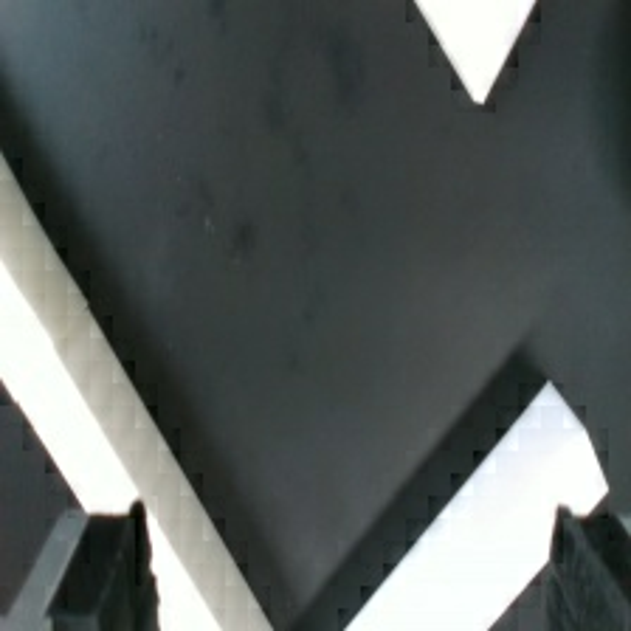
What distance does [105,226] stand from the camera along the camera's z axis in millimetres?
193

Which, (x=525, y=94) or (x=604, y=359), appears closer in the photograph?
(x=525, y=94)

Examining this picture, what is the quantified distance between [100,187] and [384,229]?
4.82 inches

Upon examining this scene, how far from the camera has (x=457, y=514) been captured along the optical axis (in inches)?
8.39

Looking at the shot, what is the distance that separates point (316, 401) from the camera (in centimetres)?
21.0

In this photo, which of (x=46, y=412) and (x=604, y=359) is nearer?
(x=46, y=412)

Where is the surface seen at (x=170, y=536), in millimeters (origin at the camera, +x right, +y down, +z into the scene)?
(-62, 53, 185)

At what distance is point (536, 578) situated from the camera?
23.0 cm

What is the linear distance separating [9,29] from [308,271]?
5.22 inches

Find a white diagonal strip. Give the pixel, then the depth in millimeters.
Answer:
[85, 367], 181 millimeters

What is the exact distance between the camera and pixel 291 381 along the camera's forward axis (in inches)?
8.17

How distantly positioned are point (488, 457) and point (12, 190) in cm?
22.2

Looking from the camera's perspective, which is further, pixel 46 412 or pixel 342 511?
pixel 342 511

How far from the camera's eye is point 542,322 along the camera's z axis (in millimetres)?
206

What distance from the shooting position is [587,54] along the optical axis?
0.611ft

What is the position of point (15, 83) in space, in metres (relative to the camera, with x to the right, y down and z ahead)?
(-0.124, -0.052, 0.182)

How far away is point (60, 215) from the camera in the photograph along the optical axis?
7.53 inches

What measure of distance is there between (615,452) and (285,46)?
191 millimetres
